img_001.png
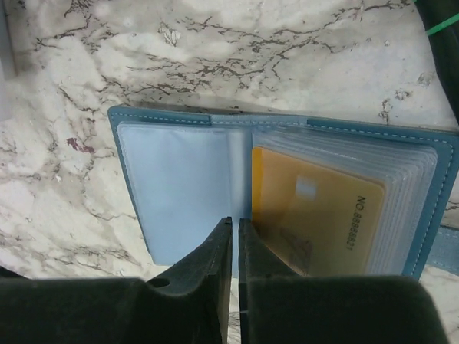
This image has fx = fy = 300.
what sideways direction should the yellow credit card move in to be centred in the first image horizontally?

left

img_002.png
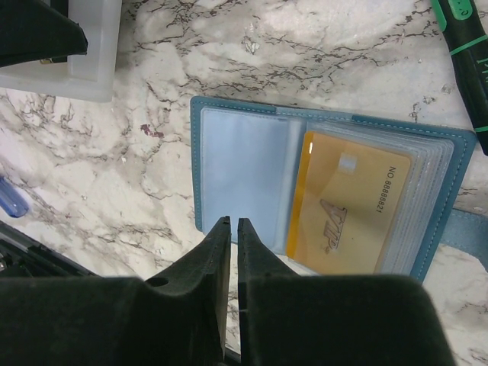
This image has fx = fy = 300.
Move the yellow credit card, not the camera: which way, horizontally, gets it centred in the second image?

left

